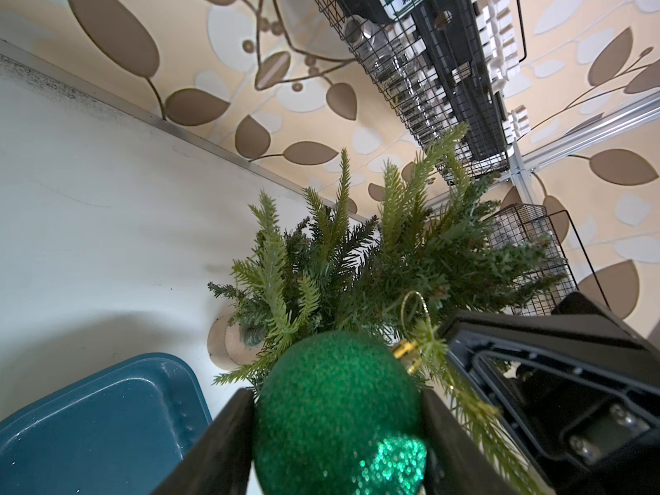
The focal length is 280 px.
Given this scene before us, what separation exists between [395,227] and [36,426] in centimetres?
35.7

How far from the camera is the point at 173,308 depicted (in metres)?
0.37

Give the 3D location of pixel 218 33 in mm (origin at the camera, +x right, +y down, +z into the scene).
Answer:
(-145, -261, 363)

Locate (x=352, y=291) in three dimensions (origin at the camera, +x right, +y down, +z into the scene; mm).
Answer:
(18, 32, 218)

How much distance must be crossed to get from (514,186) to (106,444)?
89.2cm

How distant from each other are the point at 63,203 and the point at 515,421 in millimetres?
456

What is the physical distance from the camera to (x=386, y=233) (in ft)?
0.69

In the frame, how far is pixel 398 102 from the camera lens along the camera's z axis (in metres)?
0.29

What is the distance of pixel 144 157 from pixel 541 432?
509 mm

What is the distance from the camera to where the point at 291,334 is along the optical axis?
0.21 meters

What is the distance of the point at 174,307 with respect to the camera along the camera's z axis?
0.37 m

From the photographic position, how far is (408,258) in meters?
0.20

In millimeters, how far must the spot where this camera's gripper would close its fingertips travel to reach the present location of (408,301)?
91

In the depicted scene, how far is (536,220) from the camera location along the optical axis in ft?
2.12

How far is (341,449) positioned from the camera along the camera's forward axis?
2.72 inches

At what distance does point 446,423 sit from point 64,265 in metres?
0.39

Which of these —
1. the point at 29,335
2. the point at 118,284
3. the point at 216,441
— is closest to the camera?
the point at 216,441

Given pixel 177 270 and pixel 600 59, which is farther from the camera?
pixel 600 59

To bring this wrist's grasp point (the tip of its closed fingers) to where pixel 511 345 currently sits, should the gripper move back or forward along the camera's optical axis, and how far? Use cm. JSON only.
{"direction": "forward", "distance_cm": 2.5}

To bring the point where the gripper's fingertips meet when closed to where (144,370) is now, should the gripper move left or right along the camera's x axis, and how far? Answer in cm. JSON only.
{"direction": "left", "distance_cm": 20.5}

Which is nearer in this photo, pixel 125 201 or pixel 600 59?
pixel 125 201

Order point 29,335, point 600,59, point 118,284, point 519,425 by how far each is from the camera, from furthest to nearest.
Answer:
point 600,59 → point 118,284 → point 29,335 → point 519,425

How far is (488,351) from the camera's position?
0.12m

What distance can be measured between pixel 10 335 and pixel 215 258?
22.0 cm

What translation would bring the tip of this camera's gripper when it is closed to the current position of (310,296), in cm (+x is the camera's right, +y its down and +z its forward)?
(-1.6, -1.7, 10.8)

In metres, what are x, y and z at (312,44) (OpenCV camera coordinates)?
(-0.024, -0.267, 0.389)

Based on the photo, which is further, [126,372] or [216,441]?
[126,372]
